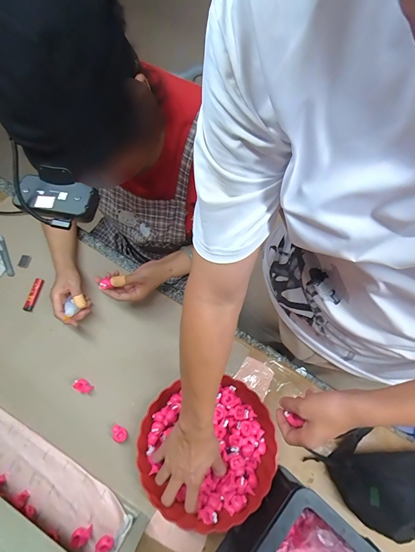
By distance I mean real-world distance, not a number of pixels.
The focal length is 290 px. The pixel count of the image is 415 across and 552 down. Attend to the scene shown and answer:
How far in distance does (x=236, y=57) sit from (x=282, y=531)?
0.524 m

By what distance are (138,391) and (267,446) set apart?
0.273 meters

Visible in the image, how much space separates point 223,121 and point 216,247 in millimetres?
113

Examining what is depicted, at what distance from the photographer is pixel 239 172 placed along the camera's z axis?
0.827ft

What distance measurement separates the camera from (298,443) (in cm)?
40.8

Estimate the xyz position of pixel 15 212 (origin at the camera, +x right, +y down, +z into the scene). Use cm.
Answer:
(-48.5, -15.9, 74.0)

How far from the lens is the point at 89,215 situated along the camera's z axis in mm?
370

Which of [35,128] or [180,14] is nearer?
[35,128]

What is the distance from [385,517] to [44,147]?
2.412 feet

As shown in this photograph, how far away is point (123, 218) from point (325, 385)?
1.851 ft

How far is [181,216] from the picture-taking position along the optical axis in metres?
0.606

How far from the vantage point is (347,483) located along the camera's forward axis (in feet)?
1.671

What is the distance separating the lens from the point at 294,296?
0.452 metres

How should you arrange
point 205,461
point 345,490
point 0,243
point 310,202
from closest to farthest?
point 310,202, point 205,461, point 345,490, point 0,243

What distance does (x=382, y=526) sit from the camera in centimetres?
47.9

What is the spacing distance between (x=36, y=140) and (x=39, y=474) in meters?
0.565

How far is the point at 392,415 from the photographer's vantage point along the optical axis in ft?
1.077

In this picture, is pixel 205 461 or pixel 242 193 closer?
pixel 242 193

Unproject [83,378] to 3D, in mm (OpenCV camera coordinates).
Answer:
(-252, 207, 593)

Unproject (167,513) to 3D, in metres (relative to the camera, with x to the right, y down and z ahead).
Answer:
(-0.067, 0.396, 0.488)

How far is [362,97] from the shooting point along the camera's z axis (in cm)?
18.9

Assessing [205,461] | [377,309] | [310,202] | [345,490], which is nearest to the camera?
[310,202]

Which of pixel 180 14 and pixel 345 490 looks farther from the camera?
pixel 180 14
